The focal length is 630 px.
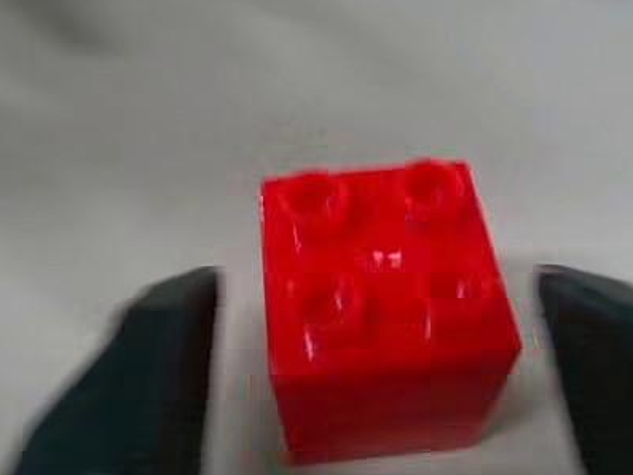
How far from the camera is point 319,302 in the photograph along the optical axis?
81 millimetres

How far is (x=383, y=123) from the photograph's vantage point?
0.142m

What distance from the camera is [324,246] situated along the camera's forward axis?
86mm

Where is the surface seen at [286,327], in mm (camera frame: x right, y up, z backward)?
(-4, -11, -80)

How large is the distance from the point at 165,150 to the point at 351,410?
0.258ft

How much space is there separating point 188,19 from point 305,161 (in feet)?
0.195

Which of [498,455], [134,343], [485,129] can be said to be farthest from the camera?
[485,129]

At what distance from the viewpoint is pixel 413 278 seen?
3.25 inches

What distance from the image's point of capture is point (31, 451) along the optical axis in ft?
0.212

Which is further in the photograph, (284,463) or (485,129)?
(485,129)

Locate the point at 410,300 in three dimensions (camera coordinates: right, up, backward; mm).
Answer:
(12, -8, -81)

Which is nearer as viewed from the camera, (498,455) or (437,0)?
(498,455)

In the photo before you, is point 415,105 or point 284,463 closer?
point 284,463

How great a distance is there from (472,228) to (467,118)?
6.2 cm

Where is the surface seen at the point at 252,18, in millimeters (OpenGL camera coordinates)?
(-17, 58, -165)

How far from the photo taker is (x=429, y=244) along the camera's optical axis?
85mm

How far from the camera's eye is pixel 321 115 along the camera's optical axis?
0.473 ft

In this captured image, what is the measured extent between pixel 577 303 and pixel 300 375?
39 millimetres

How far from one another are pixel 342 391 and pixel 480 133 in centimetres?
7.9

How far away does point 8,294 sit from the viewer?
117mm

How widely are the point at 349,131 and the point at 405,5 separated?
48mm

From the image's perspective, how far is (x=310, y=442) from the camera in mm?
93

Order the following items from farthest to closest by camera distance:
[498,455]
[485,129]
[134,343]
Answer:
1. [485,129]
2. [498,455]
3. [134,343]
